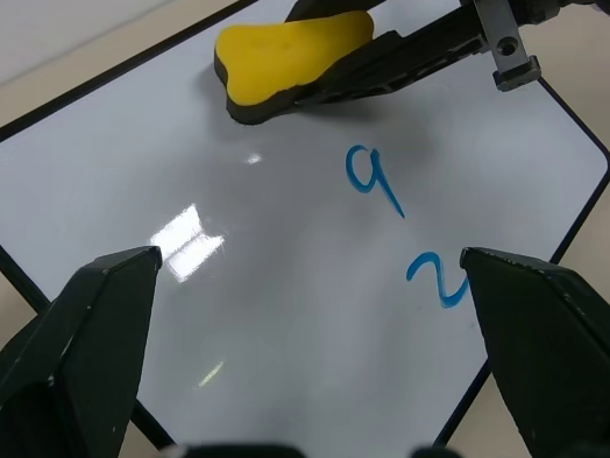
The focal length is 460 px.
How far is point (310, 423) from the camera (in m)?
0.165
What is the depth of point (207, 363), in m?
0.158
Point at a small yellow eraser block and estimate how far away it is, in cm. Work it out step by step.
Pixel: (267, 58)
Endpoints: (292, 22), (300, 86)
Apparent span = sqrt((300 - 292)^2 + (86 - 22)^2) = 64 px
Actual span ≈ 2.7 cm
Distance from the camera = focal length * actual span / apparent span = 460 * 2.7 / 64 = 19.4 cm
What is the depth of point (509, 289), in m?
0.087
